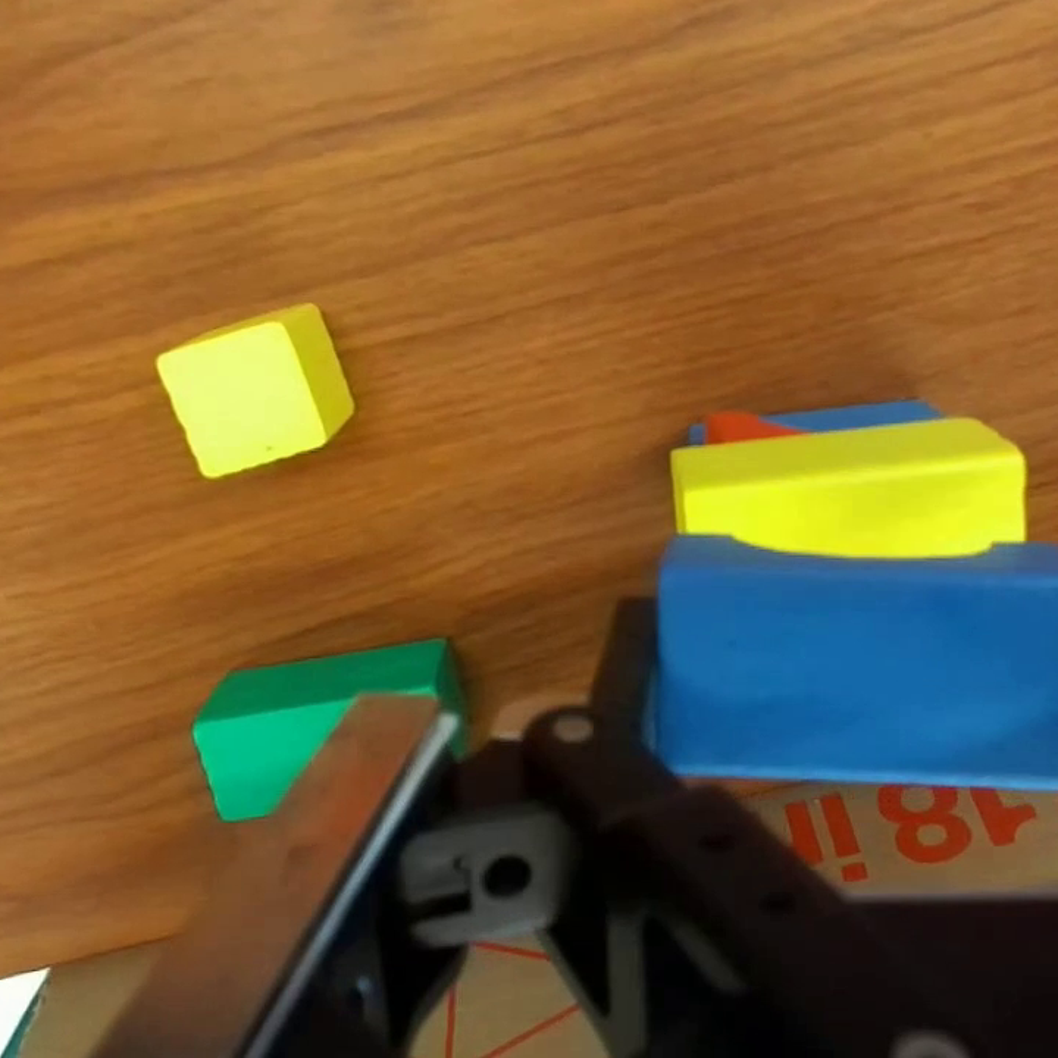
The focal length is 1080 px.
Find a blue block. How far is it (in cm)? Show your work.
Location: (854, 670)
Endpoints: (878, 783), (887, 559)
Apparent span = √((887 - 878)² + (783 - 559)²) = 224 px
Actual span ≈ 3.1 cm
Depth = focal length × actual span / apparent span = 1080 × 3.1 / 224 = 14.9 cm
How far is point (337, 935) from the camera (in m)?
0.09
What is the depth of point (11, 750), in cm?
29.7
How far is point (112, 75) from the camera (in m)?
0.24
